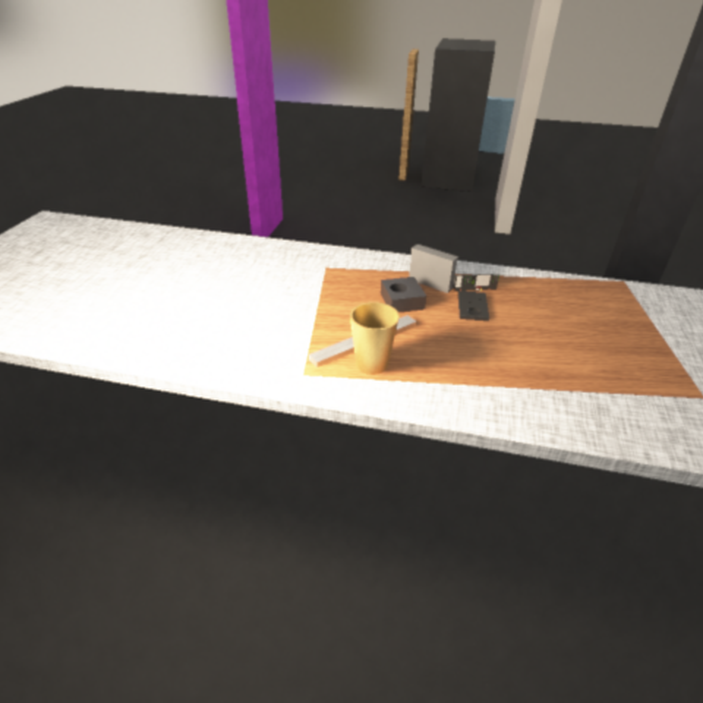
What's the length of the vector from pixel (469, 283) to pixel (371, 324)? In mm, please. 306 mm.
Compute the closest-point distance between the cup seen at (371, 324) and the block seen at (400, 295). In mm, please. 129 mm.
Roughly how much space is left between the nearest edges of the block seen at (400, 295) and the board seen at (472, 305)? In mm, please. 67 mm.
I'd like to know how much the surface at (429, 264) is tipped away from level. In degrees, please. 90°.
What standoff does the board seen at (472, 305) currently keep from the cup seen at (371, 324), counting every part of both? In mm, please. 194 mm.
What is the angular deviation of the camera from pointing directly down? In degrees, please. 52°.
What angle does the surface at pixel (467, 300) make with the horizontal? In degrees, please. 1°.
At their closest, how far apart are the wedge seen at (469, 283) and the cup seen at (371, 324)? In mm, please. 270 mm.
